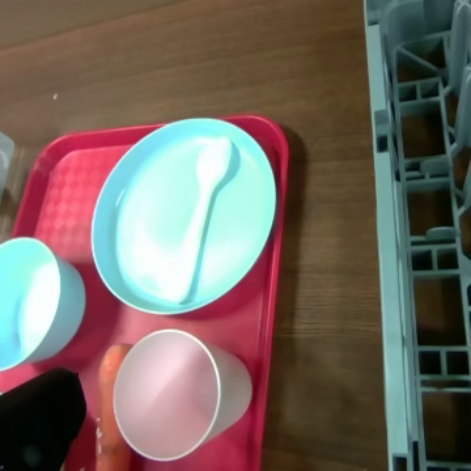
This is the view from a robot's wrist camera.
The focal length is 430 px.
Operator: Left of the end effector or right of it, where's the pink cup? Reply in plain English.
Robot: Going by the photo, left.
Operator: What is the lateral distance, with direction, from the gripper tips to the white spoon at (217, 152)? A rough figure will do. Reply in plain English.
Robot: Approximately 58 millimeters left.
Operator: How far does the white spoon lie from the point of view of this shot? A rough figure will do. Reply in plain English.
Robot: I'd estimate 395 millimeters.
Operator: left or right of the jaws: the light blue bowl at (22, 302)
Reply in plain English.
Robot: Pretty sure it's left.
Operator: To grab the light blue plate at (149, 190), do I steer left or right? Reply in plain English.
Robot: left
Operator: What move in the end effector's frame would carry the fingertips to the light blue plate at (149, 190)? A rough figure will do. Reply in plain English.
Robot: Move 128 millimeters left, 61 millimeters down and 321 millimeters forward.
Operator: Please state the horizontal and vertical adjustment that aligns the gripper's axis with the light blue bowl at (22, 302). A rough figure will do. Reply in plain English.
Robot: In gripper coordinates, pointing the fingers straight at the light blue bowl at (22, 302) calls for a shift of 260 millimeters left and 169 millimeters down.
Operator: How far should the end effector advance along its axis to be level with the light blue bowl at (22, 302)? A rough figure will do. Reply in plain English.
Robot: Approximately 285 millimeters.
